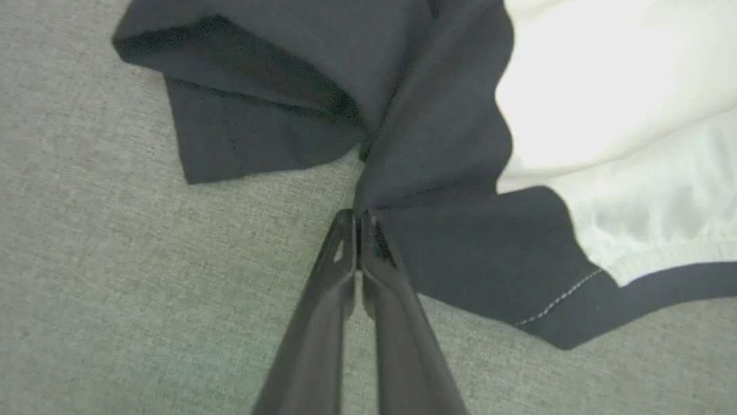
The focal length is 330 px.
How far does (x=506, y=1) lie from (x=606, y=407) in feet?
0.56

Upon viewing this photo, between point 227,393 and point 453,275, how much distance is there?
9.6 centimetres

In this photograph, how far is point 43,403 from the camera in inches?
4.61

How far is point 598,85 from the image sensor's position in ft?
0.47

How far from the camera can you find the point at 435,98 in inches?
4.86

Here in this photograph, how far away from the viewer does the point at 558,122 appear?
0.14m

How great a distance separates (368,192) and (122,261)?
0.325 feet

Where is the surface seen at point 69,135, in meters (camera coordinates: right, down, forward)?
(-0.120, -0.029, 0.123)

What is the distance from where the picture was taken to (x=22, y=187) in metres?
0.12

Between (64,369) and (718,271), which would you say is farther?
(718,271)

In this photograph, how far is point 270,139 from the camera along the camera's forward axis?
0.440 ft

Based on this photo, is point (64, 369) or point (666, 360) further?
point (666, 360)

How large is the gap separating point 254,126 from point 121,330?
0.310ft

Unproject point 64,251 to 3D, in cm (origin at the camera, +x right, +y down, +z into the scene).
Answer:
(-11.9, 1.7, 12.1)

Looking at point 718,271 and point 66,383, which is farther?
point 718,271

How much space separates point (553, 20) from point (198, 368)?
0.20 m

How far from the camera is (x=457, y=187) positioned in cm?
13.4

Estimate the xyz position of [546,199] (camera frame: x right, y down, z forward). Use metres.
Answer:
(0.068, -0.003, 0.134)

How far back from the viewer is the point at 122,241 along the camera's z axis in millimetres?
124

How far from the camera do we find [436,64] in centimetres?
12.8

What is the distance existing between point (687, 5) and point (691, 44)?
1.8 cm
